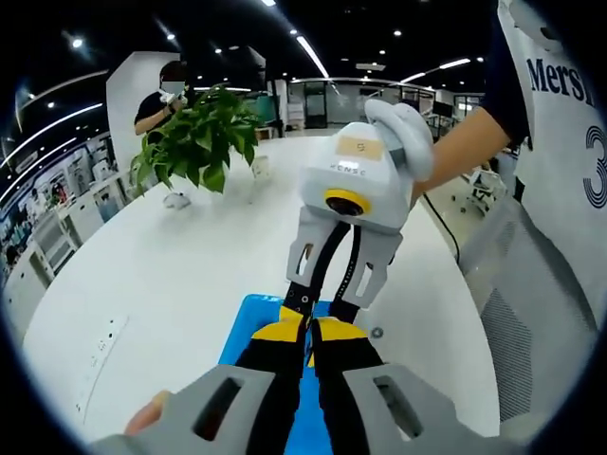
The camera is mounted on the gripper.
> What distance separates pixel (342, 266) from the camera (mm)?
Pixel (342, 266) sits about 327 millimeters away.
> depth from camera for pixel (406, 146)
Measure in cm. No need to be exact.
That's 10 centimeters.
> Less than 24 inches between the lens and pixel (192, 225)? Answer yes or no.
yes
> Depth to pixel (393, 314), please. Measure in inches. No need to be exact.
Looks like 9 inches.
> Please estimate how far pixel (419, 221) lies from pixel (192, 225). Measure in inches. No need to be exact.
Estimated: 23 inches.
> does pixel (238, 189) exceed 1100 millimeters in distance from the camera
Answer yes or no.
no
